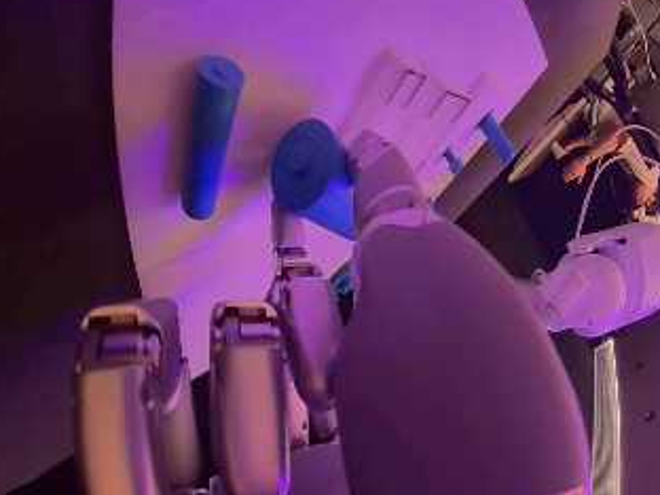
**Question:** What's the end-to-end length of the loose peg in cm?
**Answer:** 4.8

